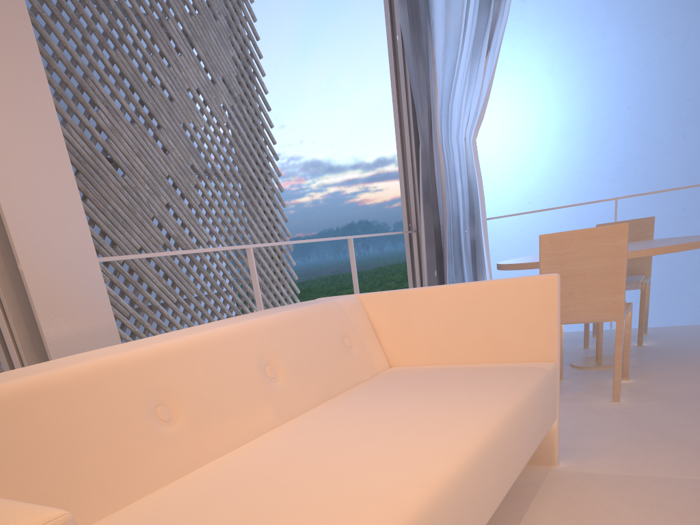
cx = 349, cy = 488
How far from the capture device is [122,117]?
3.05 metres

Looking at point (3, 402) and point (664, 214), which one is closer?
point (3, 402)

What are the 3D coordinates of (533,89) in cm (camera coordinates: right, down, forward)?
(233, -507, 713)

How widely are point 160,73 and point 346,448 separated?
3705 mm

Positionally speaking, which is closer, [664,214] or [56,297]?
[56,297]

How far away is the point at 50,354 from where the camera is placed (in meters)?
0.96

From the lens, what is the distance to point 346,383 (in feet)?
3.32

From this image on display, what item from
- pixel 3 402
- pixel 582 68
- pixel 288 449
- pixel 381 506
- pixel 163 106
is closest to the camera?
pixel 381 506

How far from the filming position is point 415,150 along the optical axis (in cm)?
229

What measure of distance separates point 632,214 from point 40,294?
8081mm

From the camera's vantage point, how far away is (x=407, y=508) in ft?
1.69

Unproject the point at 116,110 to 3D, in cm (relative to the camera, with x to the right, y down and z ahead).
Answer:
(-125, -202, 301)

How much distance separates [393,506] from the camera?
0.51 meters

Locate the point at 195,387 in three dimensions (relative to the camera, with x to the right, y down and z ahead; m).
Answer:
(-0.20, -0.13, 0.74)

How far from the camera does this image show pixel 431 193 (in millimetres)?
2256

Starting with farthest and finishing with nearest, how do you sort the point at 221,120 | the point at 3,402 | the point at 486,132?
1. the point at 486,132
2. the point at 221,120
3. the point at 3,402

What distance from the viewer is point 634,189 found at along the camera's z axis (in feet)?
23.1

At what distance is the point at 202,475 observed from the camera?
66 cm

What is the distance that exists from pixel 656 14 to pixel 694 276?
291 centimetres

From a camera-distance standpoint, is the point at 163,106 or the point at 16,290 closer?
the point at 16,290

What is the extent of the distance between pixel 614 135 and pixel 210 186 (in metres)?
5.76

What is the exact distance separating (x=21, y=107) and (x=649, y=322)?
819 cm

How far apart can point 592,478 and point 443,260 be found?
1.69 m
